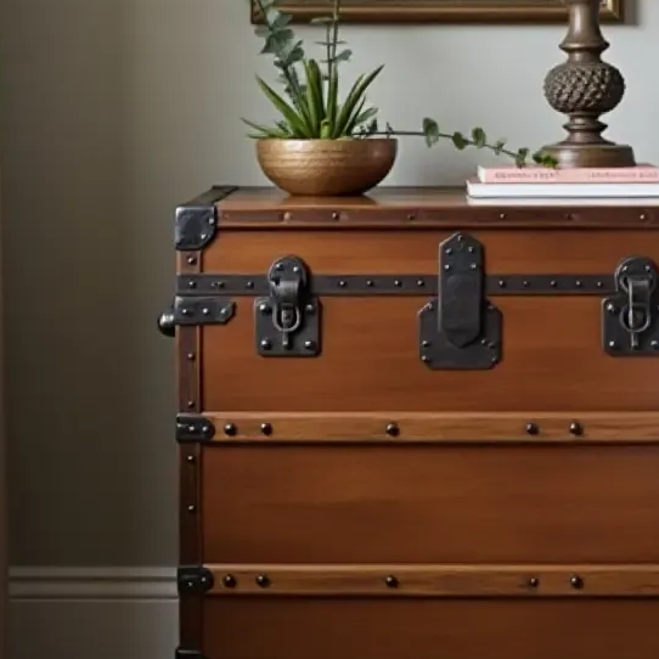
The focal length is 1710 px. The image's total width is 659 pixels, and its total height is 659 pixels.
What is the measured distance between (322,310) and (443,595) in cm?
42

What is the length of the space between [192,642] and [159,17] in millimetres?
1035

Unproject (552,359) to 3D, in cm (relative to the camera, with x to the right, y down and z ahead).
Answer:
(30, 4, 231)

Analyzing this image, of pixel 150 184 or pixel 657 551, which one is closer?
pixel 657 551

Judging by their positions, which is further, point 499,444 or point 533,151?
point 533,151

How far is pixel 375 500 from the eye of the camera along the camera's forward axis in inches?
91.8

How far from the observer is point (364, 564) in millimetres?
2340

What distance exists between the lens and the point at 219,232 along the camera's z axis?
7.60 ft

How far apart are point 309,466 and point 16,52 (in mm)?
941

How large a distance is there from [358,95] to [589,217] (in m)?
0.44

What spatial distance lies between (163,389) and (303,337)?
2.02ft

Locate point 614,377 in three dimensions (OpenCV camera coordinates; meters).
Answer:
(0.38, 0.06, 2.30)

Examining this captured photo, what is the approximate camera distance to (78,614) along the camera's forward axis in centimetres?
289

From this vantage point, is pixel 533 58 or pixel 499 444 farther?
pixel 533 58

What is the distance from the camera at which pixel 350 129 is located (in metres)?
2.55

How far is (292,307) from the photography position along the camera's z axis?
2.30 metres

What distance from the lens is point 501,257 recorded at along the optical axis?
7.53ft

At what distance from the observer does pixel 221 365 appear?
234 cm

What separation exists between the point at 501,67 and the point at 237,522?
0.91 m

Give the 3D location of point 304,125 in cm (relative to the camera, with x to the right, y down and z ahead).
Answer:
(-4, -30, 251)

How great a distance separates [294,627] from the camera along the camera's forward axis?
237 cm
